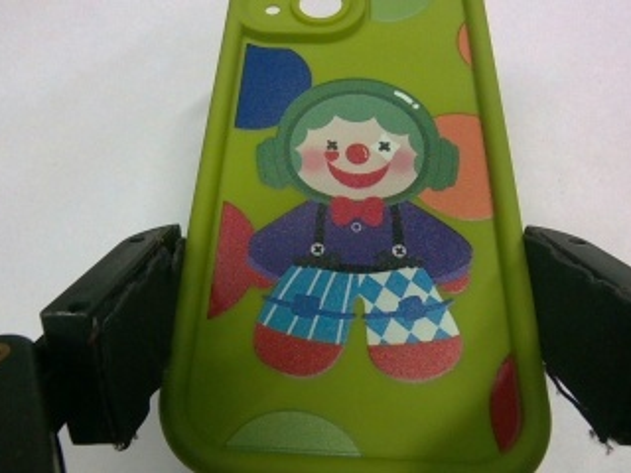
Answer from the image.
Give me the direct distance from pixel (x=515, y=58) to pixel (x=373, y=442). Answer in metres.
Around 0.175 m.
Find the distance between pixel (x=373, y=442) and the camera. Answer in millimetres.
It's 75 mm away.
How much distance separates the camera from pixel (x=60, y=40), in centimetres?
Roughly 21.8 cm from the viewpoint.
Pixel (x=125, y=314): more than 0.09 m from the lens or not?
no
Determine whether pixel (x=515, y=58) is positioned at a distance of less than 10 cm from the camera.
no
